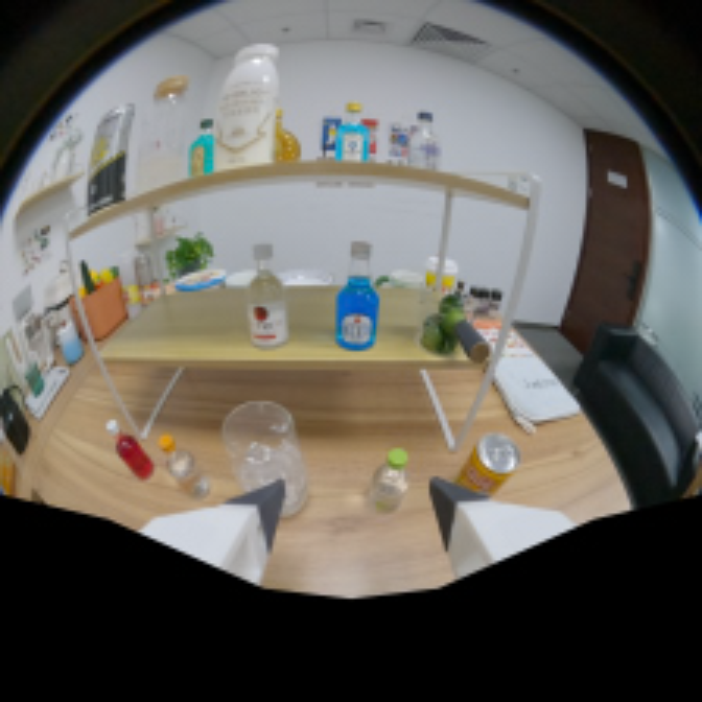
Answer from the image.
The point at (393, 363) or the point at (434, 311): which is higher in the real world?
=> The point at (434, 311).
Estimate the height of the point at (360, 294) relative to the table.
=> Roughly 0.216m.
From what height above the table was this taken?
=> Roughly 0.305m.
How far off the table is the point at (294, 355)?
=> Roughly 0.159m.
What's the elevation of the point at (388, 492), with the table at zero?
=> Roughly 0.056m.
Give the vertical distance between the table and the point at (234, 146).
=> Roughly 0.350m.
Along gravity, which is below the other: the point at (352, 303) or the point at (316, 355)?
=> The point at (316, 355).
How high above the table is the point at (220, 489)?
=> Roughly 0.000m.
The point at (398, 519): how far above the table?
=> Roughly 0.000m.
